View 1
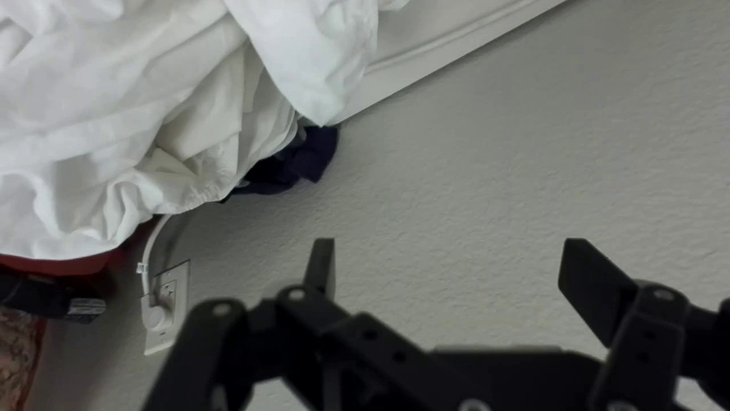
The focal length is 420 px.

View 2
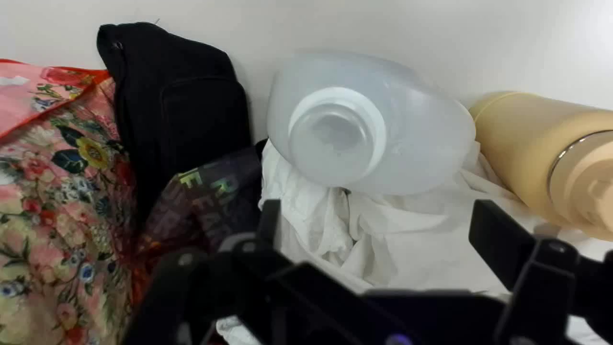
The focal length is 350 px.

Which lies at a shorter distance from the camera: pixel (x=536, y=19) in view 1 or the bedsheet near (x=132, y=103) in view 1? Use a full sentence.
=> Measured from the camera, the closer of pixel (x=536, y=19) in view 1 and the bedsheet near (x=132, y=103) in view 1 is the bedsheet near (x=132, y=103) in view 1.
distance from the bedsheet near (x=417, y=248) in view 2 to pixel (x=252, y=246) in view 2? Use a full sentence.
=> As the crow flies, the bedsheet near (x=417, y=248) in view 2 to pixel (x=252, y=246) in view 2 is 0.211 meters.
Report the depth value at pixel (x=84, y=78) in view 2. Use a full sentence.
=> The camera is separated from pixel (x=84, y=78) in view 2 by 0.498 meters.
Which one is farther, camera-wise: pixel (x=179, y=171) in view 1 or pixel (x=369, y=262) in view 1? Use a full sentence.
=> Of the two, pixel (x=179, y=171) in view 1 and pixel (x=369, y=262) in view 1, the farther is pixel (x=369, y=262) in view 1.
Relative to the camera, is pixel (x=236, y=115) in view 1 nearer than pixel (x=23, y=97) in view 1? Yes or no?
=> No
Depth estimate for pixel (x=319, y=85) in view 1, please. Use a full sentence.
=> The distance from the camera to pixel (x=319, y=85) in view 1 comes out to 0.308 meters.
